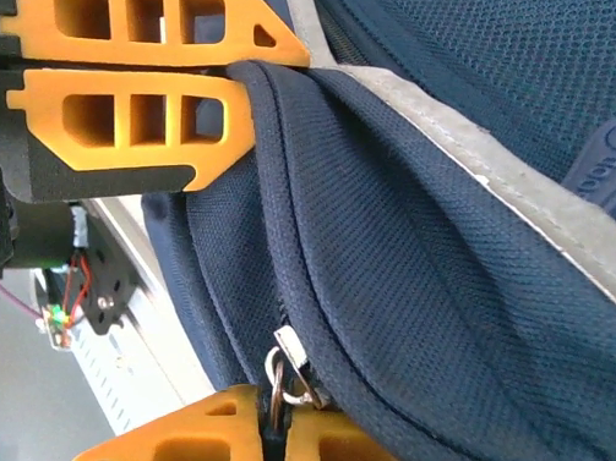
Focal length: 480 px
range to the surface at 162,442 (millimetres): 68
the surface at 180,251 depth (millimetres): 102
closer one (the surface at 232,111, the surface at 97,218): surface at 232,111
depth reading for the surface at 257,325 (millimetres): 99
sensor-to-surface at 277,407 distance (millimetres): 81
